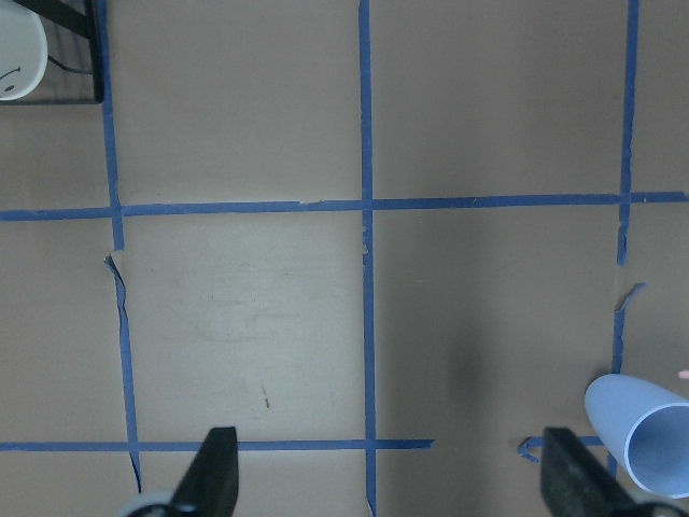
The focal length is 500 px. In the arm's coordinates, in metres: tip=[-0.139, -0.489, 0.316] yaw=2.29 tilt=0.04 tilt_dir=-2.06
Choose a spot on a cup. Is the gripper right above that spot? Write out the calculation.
Cup: at (640, 419)
Going straight down, the gripper lands at: (368, 295)
Offset right in the picture ≈ 0.206 m
Offset up in the picture ≈ -0.086 m
Picture right, in the arm's axes = (cos(yaw), sin(yaw)) = (cos(2.29), sin(2.29)) = (-0.659, 0.752)
Picture up, in the arm's axes = (-sin(yaw), cos(yaw)) = (-0.752, -0.659)
Move = offset right · picture right + offset up · picture up = 0.206 · (-0.659, 0.752) + (-0.086) · (-0.752, -0.659) = (-0.071, 0.212) m
Goal = tip + move = (-0.139, -0.489) + (-0.071, 0.212) = (-0.210, -0.277) m
Length of the move = √((-0.071)² + 0.212²) = 0.224 m
Lined up (within 0.02 m)? 0.224 ≥ 0.02, so no
